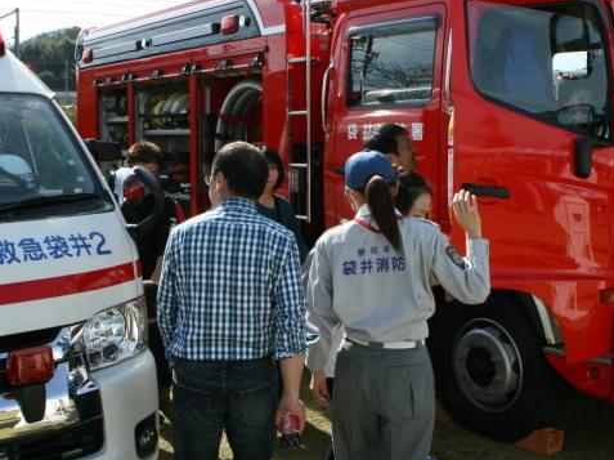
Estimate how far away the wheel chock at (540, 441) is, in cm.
457.8
